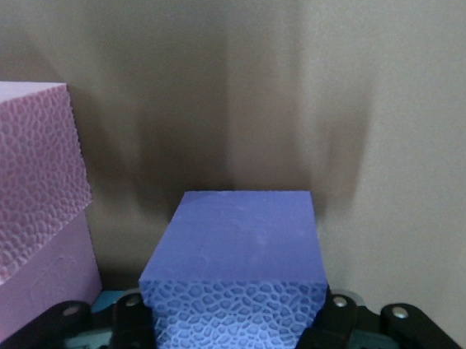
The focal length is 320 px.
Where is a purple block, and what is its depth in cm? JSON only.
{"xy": [233, 281], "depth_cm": 9.9}
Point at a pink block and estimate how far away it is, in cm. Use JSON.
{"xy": [44, 187], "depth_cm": 12.9}
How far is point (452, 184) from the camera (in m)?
0.151
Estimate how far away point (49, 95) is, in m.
0.130
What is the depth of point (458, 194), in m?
0.153
